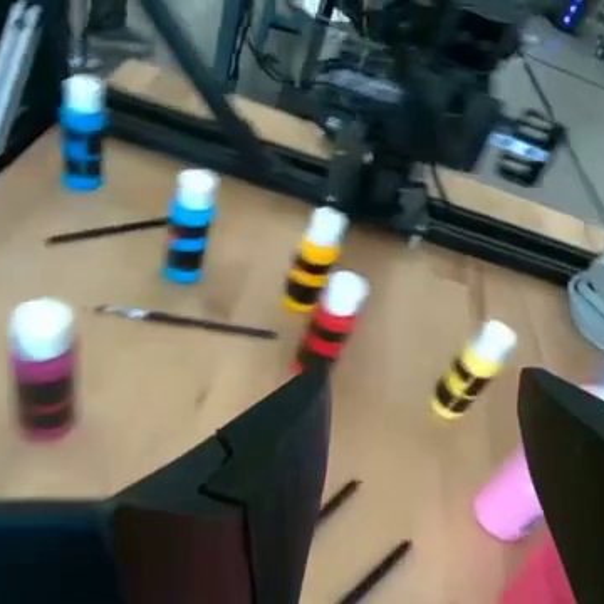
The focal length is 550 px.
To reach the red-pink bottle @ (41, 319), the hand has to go left.
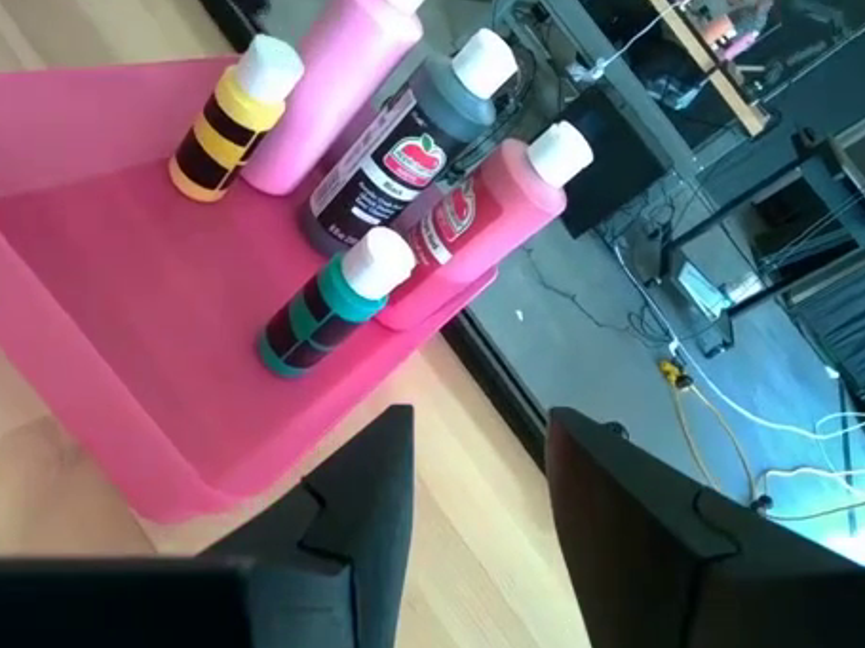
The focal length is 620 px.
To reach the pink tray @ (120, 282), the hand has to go left.
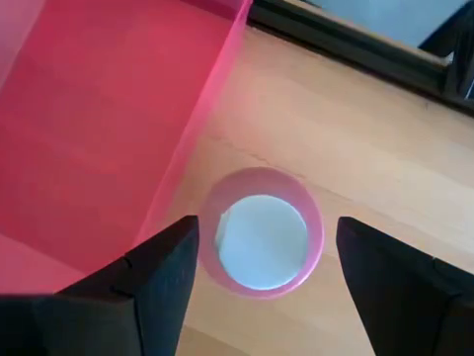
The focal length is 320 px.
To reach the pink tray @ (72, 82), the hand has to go left.
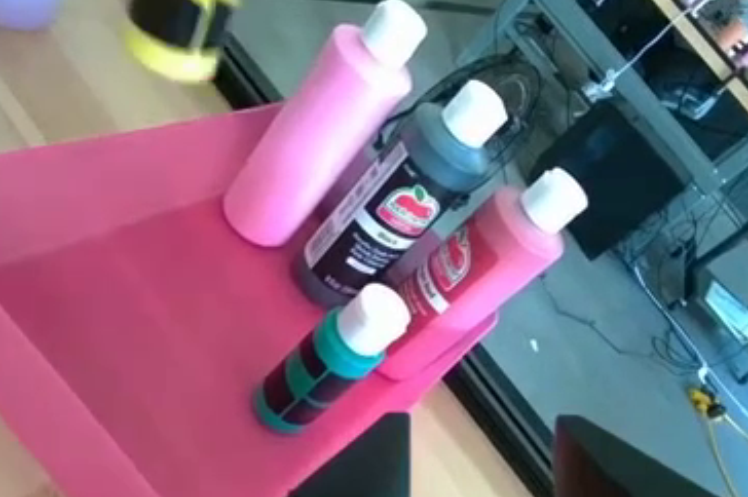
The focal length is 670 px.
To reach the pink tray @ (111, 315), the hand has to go left.
